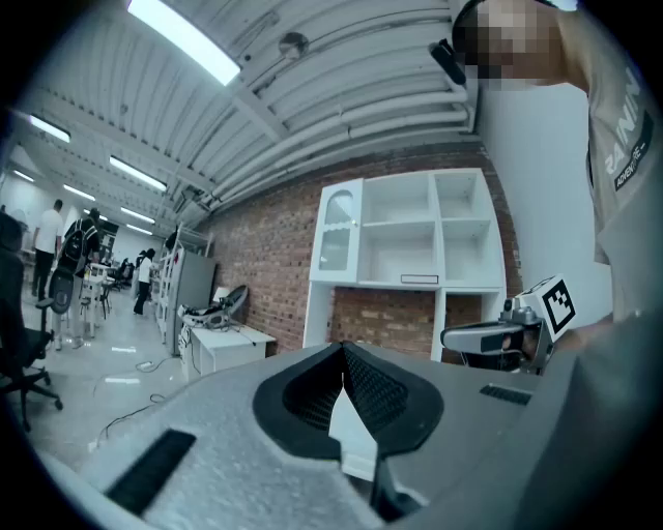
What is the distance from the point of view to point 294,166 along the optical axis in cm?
156.0

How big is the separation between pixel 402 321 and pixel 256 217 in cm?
206.2

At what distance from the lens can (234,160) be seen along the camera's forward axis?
186.0cm

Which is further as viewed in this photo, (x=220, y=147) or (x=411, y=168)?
(x=220, y=147)

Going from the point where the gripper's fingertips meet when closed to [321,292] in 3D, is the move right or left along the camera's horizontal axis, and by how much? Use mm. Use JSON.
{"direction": "left", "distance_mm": 94}

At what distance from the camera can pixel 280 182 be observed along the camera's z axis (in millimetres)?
1888

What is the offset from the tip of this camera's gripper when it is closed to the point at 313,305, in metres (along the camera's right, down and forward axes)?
(-0.138, 0.199, 0.814)

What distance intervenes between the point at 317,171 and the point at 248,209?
49.40 inches

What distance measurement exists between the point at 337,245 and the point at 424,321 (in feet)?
2.27

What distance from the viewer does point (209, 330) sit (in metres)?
1.07

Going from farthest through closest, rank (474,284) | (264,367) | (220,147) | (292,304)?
(220,147)
(292,304)
(474,284)
(264,367)

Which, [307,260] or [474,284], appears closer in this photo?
[474,284]

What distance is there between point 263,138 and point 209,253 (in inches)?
87.97

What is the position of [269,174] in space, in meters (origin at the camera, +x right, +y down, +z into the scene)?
(-0.821, -1.139, 1.736)

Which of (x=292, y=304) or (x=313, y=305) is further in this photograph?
(x=292, y=304)

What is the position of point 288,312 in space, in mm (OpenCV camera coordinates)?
(-412, 426, 1328)

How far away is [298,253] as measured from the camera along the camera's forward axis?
56.16 inches

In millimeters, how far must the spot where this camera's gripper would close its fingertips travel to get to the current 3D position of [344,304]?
1026

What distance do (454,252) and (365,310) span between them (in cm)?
65.9

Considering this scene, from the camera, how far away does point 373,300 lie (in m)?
1.02

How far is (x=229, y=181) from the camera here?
180.4cm

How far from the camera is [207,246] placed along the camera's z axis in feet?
7.95

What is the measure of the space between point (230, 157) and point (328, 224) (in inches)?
85.93

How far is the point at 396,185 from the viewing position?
2.858ft

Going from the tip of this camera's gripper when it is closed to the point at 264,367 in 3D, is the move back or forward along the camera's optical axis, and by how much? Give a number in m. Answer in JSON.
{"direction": "back", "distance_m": 0.036}

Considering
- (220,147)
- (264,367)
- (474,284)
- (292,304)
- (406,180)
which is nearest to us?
(264,367)

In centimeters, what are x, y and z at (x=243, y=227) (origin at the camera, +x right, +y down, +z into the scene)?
(-131.3, -53.8, 204.5)
